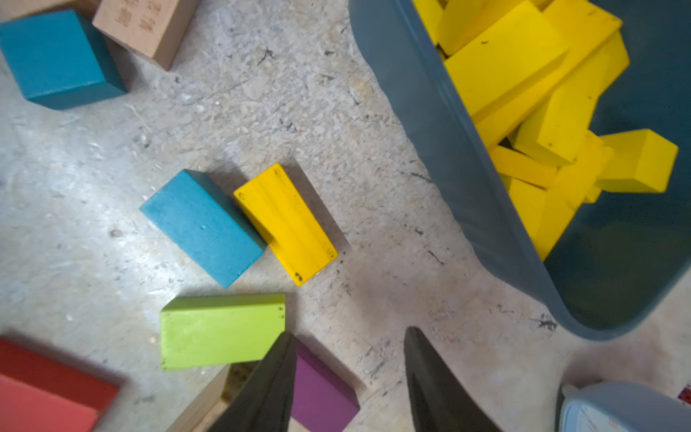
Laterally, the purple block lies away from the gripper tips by 16 millimeters left.
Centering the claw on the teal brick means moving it 68 millimeters left and 32 millimeters up.
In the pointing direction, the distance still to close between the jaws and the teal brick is 35 millimeters.
